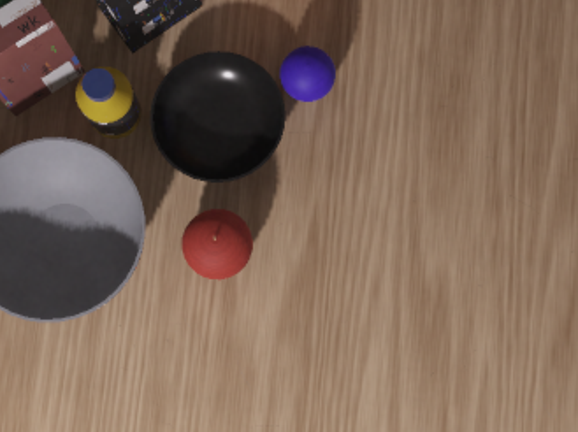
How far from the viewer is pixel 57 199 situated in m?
1.284

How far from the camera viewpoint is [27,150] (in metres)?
1.241

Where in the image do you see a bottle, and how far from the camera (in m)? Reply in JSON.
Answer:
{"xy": [108, 102], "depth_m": 1.207}

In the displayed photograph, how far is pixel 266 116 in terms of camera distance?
1291mm

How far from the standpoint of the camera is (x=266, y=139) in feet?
4.215

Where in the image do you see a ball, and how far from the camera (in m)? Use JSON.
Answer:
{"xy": [308, 74], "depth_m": 1.251}

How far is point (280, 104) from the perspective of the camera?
127.2 cm

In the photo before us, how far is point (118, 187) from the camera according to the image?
4.127 ft

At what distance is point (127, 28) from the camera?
1243mm
